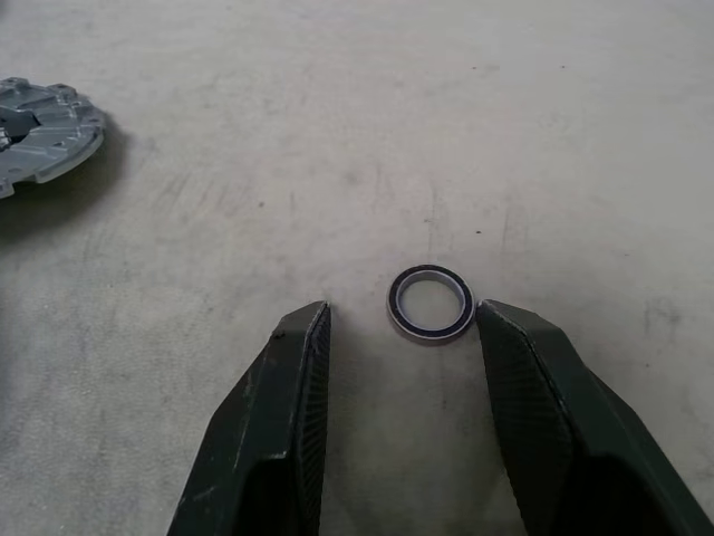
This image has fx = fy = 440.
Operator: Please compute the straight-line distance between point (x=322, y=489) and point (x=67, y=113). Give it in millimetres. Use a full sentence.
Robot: The actual distance between point (x=322, y=489) and point (x=67, y=113) is close to 128 mm.
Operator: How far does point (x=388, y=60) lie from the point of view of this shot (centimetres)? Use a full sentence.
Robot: The z-distance from the camera to point (x=388, y=60) is 16.2 cm.
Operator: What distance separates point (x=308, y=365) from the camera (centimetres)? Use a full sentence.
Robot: The camera sees point (x=308, y=365) at a depth of 7.0 cm.
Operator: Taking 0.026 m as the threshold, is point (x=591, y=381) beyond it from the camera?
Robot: Yes
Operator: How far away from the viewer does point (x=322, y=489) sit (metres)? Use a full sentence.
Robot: The camera sees point (x=322, y=489) at a depth of 0.083 m.
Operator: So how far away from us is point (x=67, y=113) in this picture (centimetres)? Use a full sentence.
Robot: The range from the camera to point (x=67, y=113) is 13.0 cm.
